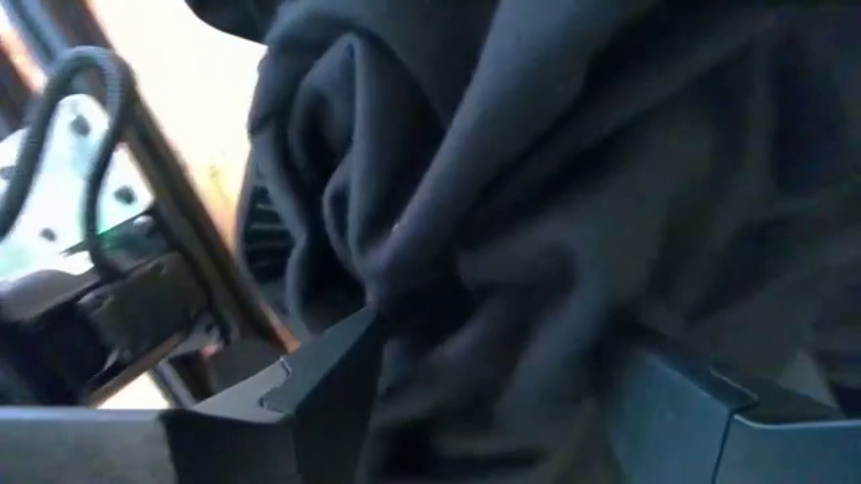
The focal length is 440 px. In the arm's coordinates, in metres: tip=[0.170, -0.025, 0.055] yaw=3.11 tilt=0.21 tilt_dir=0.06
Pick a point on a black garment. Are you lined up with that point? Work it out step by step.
Black garment: at (444, 269)
Where the gripper would land: (474, 322)
Offset right in the image ≈ -0.006 m
Offset up in the image ≈ 0.018 m
Image right, in the arm's axes = (cos(yaw), sin(yaw)) = (cos(3.11), sin(3.11)) = (-1.000, 0.032)
Image up, in the arm's axes = (-sin(yaw), cos(yaw)) = (-0.032, -1.000)
Move = offset right * image right + offset up * image up = -0.006 * (-1.000, 0.032) + 0.018 * (-0.032, -1.000) = (0.005, -0.018) m
Goal = tip + move = (0.170, -0.025) + (0.005, -0.018) = (0.175, -0.043) m
Length of the move = sqrt(0.005^2 + (-0.018)^2) = 0.019 m
Lined up (within 0.02 m)? 0.019 < 0.02, so yes
